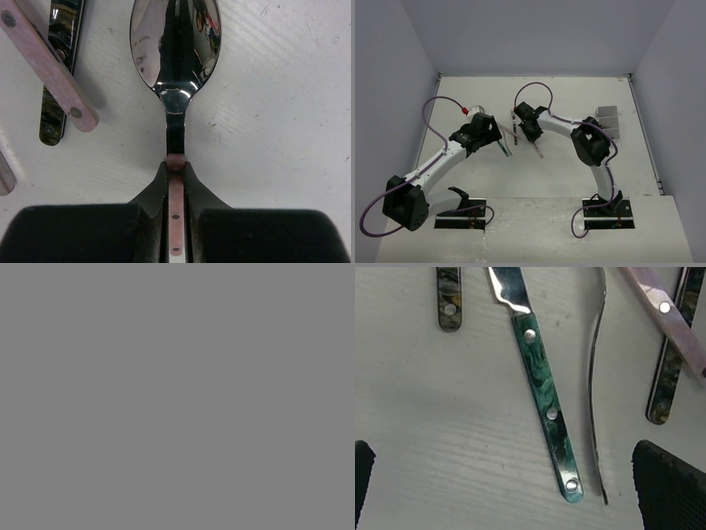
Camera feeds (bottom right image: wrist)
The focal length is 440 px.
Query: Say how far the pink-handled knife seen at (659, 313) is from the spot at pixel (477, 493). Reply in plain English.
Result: I get 14.6 centimetres.
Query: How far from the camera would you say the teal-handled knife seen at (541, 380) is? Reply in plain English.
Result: That's 24.5 centimetres.
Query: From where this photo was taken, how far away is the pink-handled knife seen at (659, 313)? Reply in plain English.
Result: About 24.6 centimetres.
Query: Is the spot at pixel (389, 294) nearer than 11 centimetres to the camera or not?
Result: No.
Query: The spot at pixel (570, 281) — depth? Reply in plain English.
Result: It's roughly 24.6 centimetres from the lens.
